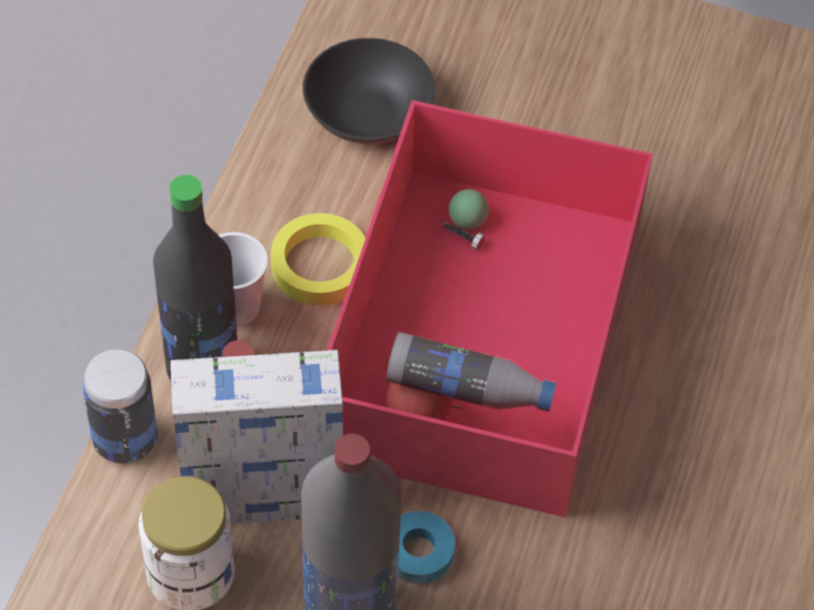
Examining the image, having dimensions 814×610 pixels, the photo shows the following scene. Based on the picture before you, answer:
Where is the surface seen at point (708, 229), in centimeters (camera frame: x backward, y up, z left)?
(-237.8, 8.3, -32.8)

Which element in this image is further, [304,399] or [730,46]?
[730,46]

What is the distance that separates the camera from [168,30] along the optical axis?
144.30 inches

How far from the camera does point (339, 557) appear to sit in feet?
6.296

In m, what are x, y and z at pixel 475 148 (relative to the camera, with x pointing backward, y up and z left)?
(-2.346, 0.167, -0.074)

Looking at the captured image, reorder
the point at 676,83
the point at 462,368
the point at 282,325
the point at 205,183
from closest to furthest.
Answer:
the point at 462,368, the point at 282,325, the point at 676,83, the point at 205,183

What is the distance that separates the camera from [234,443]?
6.664ft

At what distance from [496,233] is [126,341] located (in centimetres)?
108.9

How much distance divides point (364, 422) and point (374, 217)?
0.749ft

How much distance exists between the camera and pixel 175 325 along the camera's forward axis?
2.143 metres

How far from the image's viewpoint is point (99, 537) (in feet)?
7.040

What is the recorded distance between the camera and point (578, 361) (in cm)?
227.3

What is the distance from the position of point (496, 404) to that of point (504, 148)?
0.334 metres

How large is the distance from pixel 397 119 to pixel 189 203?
19.29 inches

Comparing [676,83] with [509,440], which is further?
[676,83]

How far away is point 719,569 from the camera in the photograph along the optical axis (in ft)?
7.030

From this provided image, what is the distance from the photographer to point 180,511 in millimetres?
2023
